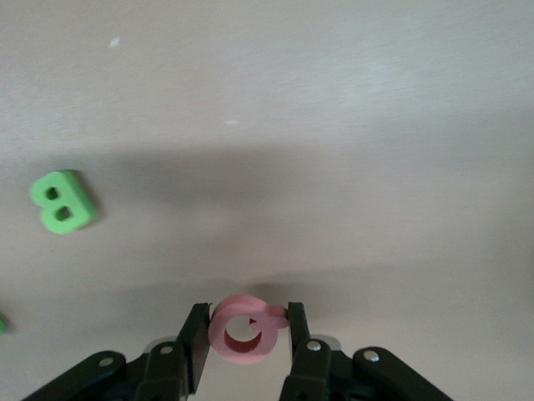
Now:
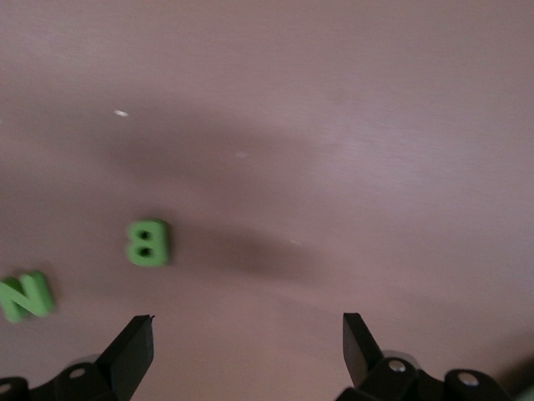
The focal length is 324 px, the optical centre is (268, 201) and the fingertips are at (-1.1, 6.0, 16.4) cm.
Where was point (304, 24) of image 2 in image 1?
out of view
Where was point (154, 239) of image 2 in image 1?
[65, 193]
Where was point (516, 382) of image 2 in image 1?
out of view
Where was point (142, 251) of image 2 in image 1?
[58, 213]
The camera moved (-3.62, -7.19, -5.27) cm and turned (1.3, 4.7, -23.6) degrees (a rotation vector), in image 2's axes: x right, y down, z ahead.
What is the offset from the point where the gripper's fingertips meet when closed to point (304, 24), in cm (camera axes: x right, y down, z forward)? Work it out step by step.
In image 1: out of view, so can't triangulate
Depth by eye ≈ 19.7 cm
Right of the camera = (x - centre x) * depth / focal length = (304 - 268) * 19.7 / 324 = 2.2 cm
Down from the camera = (y - centre y) * depth / focal length = (24 - 201) * 19.7 / 324 = -10.8 cm
Offset = (right, down, depth) - fingertips = (2.2, -10.8, 19.7) - (-1.1, 6.0, 16.4) = (3.3, -16.8, 3.3) cm
Is that point where the fingertips would close? no
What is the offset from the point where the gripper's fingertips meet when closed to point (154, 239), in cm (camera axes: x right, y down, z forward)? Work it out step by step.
In image 1: (65, 193)
Lens distortion: small
Corrected for the turn = (65, 193) rotated by (-1.3, -4.7, 23.6) degrees = (48, 110)
Disparity in y = 110 - 239 = -129 px
Pixels from centre = 110 - 201 = -91 px
Depth = (focal length * move down - pixels from centre * move ahead) / disparity = (324 * (-7.19) - (-91) * (-5.27)) / (-129) = (-2329.56 - 479.57) / (-129) = -2809.13 / (-129) = 21.8 cm
Right of the camera = (x - centre x) * depth / focal length = (154 - 268) * 21.8 / 324 = -7.7 cm
Down from the camera = (y - centre y) * depth / focal length = (239 - 201) * 21.8 / 324 = 2.6 cm
Offset = (right, down, depth) - fingertips = (-7.7, 2.6, 21.8) - (-1.1, 6.0, 16.4) = (-6.6, -3.4, 5.4) cm
Is that point where the fingertips would close? no
